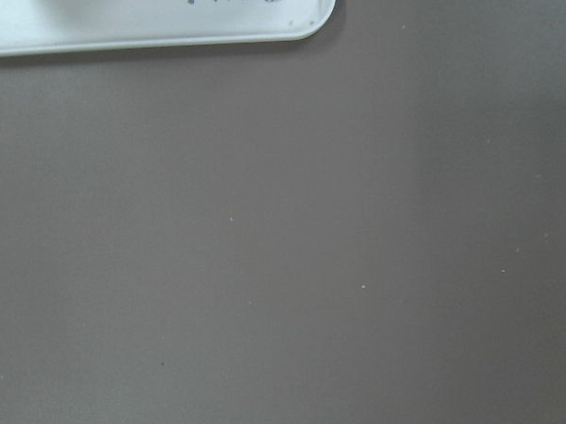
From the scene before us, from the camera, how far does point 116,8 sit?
35.4cm

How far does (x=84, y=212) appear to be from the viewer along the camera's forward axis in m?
0.35

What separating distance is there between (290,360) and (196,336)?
0.245 ft

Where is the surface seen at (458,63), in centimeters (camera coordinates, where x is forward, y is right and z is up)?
(35.0, 14.0, 11.8)

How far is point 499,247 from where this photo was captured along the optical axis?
1.115 ft

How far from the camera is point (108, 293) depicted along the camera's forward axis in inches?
13.53

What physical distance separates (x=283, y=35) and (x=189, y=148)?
0.12 m

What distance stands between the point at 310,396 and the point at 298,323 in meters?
0.06

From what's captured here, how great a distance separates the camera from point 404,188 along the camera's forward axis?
344 mm

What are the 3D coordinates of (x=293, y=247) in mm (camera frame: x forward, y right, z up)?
(343, 8, -28)

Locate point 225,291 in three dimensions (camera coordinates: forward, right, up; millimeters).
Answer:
(342, -44, -61)

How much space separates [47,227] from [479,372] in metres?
0.35

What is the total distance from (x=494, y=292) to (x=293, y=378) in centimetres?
16.7

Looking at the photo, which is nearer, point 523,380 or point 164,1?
point 523,380

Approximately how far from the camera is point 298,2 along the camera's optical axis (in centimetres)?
35.1

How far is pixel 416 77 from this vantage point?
0.35m

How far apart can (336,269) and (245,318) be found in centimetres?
7.9

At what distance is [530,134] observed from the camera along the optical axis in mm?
345

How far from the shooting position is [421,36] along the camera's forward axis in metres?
0.35
